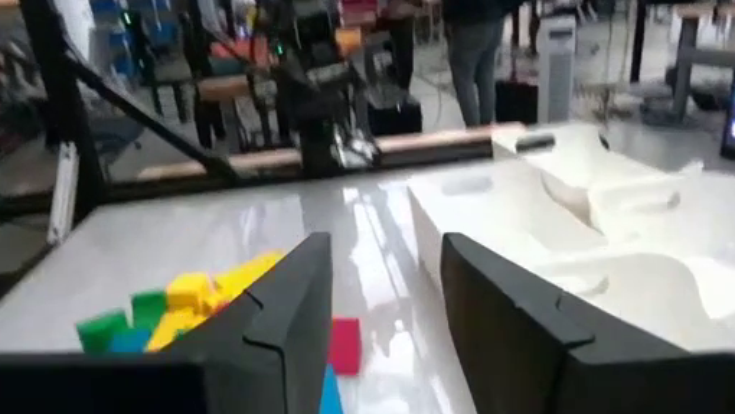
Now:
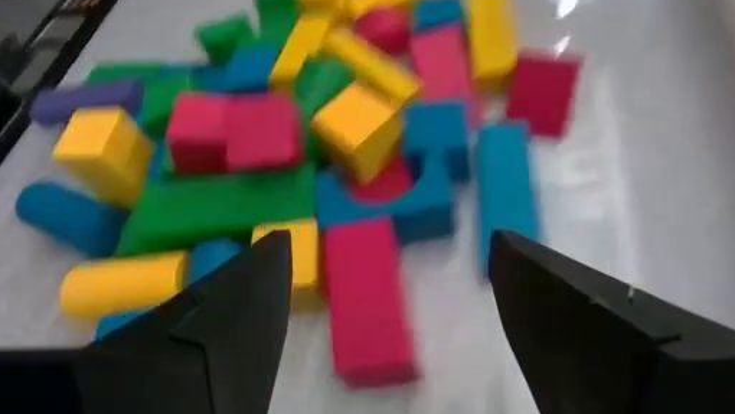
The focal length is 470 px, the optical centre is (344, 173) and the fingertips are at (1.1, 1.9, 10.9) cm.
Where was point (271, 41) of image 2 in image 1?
[143, 328]
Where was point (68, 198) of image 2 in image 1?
out of view
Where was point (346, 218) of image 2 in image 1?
out of view
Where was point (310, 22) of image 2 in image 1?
[174, 314]
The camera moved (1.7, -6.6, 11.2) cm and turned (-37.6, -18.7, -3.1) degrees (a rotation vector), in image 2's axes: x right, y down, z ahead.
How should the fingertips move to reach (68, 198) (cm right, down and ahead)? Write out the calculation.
Match in image 1: out of view, so can't triangulate
Depth ≈ 25.6 cm
Right of the camera ≈ -15.2 cm
Down from the camera ≈ 1.4 cm
From the fingertips = (right, down, depth) - fingertips = (-15.2, 1.4, 25.6) - (1.1, 1.9, 10.9) = (-16.3, -0.5, 14.7) cm
Between the fingers? no
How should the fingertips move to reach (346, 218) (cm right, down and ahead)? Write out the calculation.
Match in image 1: out of view, so can't triangulate
Depth ≈ 20.6 cm
Right of the camera = (x - centre x) * depth / focal length = (346 - 344) * 20.6 / 470 = 0.1 cm
Down from the camera = (y - centre y) * depth / focal length = (218 - 173) * 20.6 / 470 = 2.0 cm
From the fingertips = (right, down, depth) - fingertips = (0.1, 2.0, 20.6) - (1.1, 1.9, 10.9) = (-1.0, 0.1, 9.7) cm
Between the fingers? no
